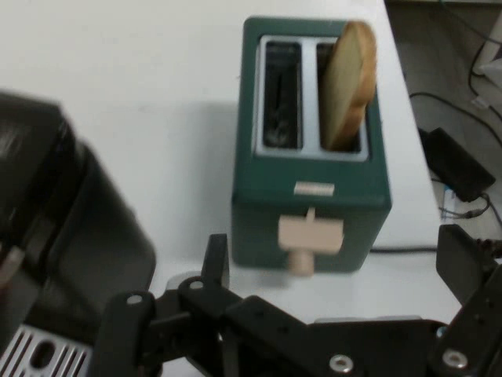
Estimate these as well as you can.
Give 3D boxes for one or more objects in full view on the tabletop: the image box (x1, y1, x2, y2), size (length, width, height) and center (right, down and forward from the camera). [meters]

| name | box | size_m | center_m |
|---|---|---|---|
| green toaster | [231, 17, 391, 275] | [0.235, 0.123, 0.164] | [0.047, -0.022, 0.475] |

